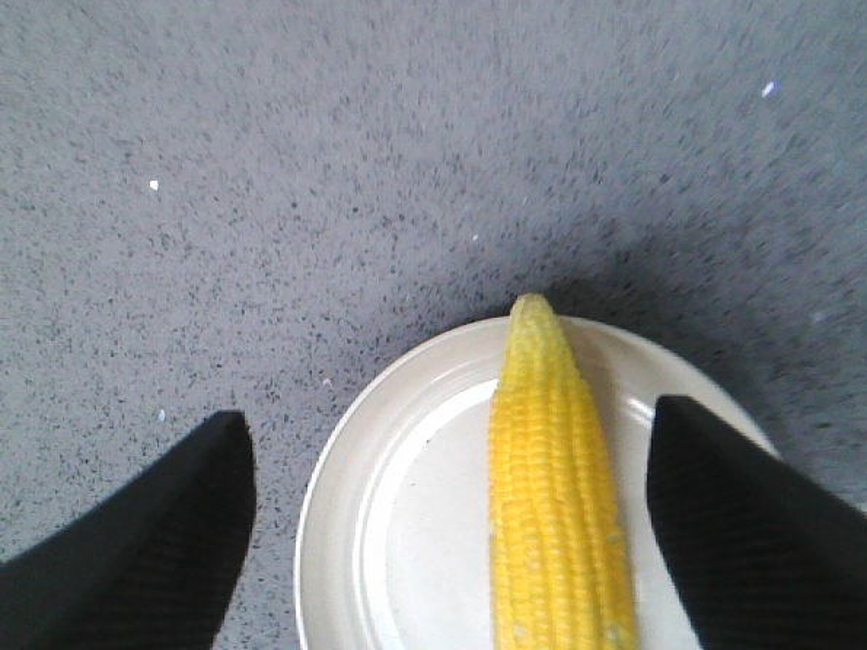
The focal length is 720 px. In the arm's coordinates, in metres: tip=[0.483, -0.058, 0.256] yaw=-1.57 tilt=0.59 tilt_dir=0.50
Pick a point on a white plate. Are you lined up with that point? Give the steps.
White plate: at (394, 529)
Going straight down, the gripper lands at: (565, 408)
Offset right in the picture ~ -0.079 m
Offset up in the picture ~ -0.055 m
Picture right, in the arm's axes = (cos(yaw), sin(yaw)) = (cos(-1.57), sin(-1.57)) = (0.001, -1.000)
Picture up, in the arm's axes = (-sin(yaw), cos(yaw)) = (1.000, 0.001)
Move = offset right * picture right + offset up * picture up = -0.079 * (0.001, -1.000) + (-0.055) * (1.000, 0.001) = (-0.055, 0.079) m
New position = tip + move = (0.483, -0.058) + (-0.055, 0.079) = (0.428, 0.021) m
Length of the move = sqrt((-0.055)**2 + 0.079**2) = 0.096 m
Lined up (within 0.02 m)? 0.096 >= 0.02, so no
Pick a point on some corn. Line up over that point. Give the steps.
Corn: at (561, 583)
Going straight down, the gripper lands at: (565, 408)
Offset right in the picture ~ -0.002 m
Offset up in the picture ~ -0.058 m
Picture right, in the arm's axes = (cos(yaw), sin(yaw)) = (cos(-1.57), sin(-1.57)) = (0.001, -1.000)
Picture up, in the arm's axes = (-sin(yaw), cos(yaw)) = (1.000, 0.001)
Move = offset right * picture right + offset up * picture up = -0.002 * (0.001, -1.000) + (-0.058) * (1.000, 0.001) = (-0.058, 0.002) m
New position = tip + move = (0.483, -0.058) + (-0.058, 0.002) = (0.425, -0.056) m
Length of the move = sqrt((-0.058)**2 + 0.002**2) = 0.058 m
Lined up before moving (within 0.02 m)? 0.058 >= 0.02, so no
